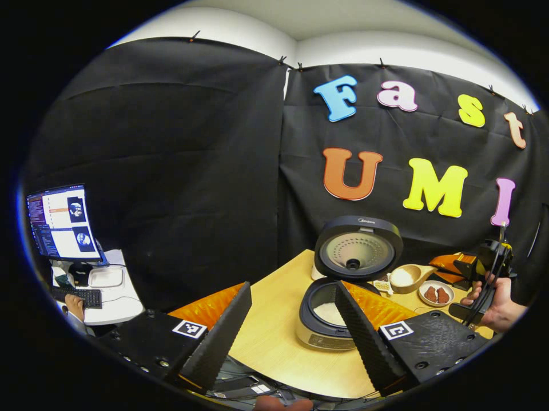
Input: Of the surface at (260, 107) and the surface at (219, 317), which has the smaller depth?
Output: The surface at (219, 317)
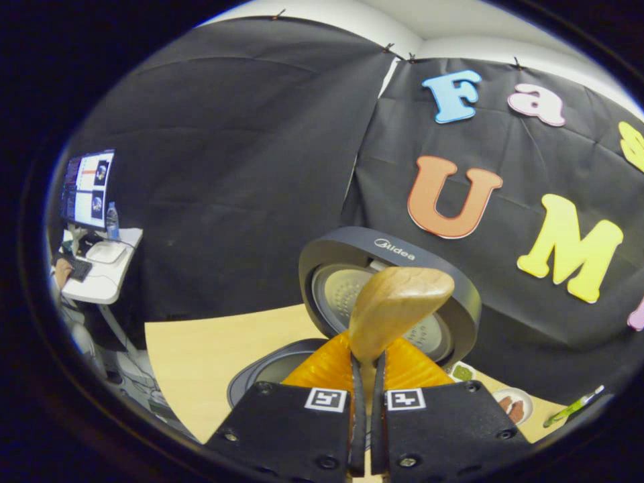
Input: Of the surface at (455, 347) and the surface at (284, 328), which has the smaller depth?
Output: The surface at (455, 347)
